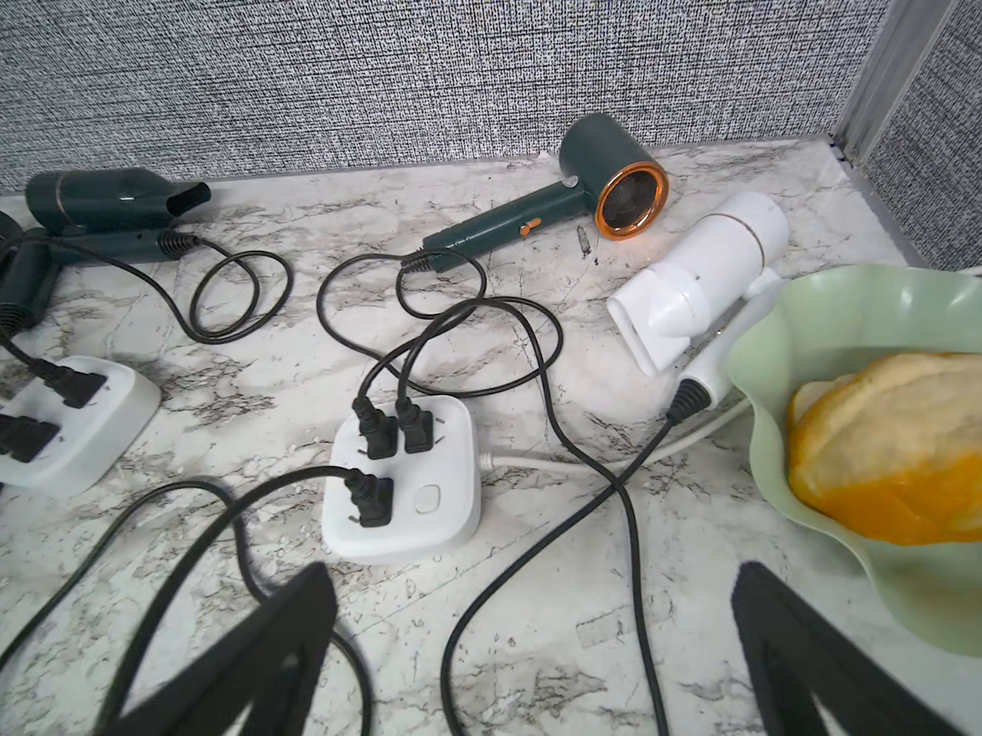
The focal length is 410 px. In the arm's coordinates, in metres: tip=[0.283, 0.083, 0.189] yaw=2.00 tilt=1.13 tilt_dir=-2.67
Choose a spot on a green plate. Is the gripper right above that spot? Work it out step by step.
Green plate: at (854, 299)
Spot straight below the gripper: (564, 660)
Error right in the picture ≈ 0.219 m
Error up in the picture ≈ 0.199 m
Picture right, in the arm's axes = (cos(yaw), sin(yaw)) = (cos(2.00), sin(2.00)) = (-0.416, 0.909)
Picture up, in the arm's axes = (-sin(yaw), cos(yaw)) = (-0.909, -0.416)
Move = error right × picture right + error up × picture up = 0.219 × (-0.416, 0.909) + 0.199 × (-0.909, -0.416) = (-0.272, 0.116) m
New position = tip + move = (0.283, 0.083) + (-0.272, 0.116) = (0.011, 0.199) m
Distance to move = √((-0.272)² + 0.116²) = 0.296 m
Lined up (within 0.02 m)? 0.296 ≥ 0.02, so no
